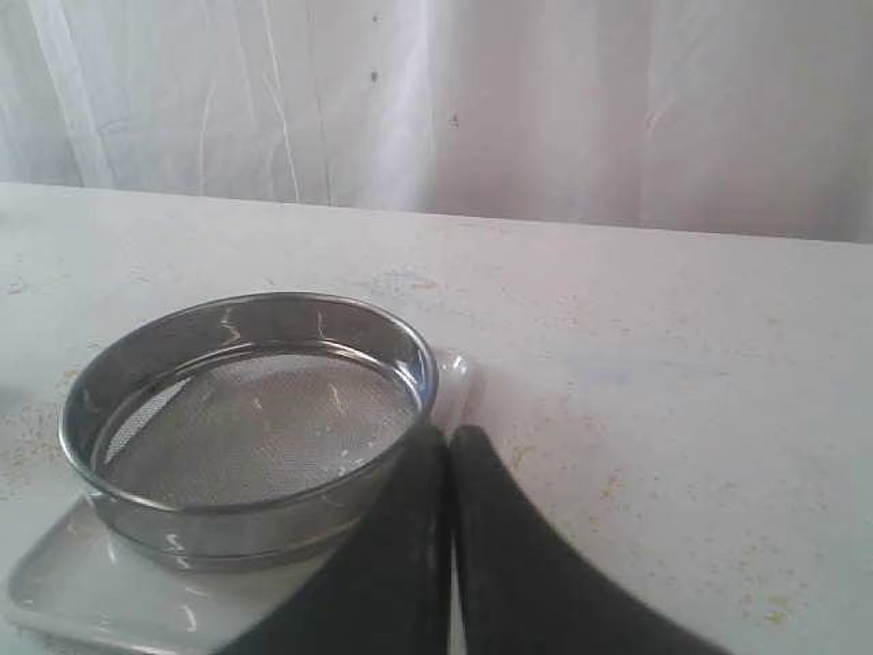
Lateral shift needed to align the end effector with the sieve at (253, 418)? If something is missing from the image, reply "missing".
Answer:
left: 11.6 cm
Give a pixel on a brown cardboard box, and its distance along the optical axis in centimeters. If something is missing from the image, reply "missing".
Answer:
missing
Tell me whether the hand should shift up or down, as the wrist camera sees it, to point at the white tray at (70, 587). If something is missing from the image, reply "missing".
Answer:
down
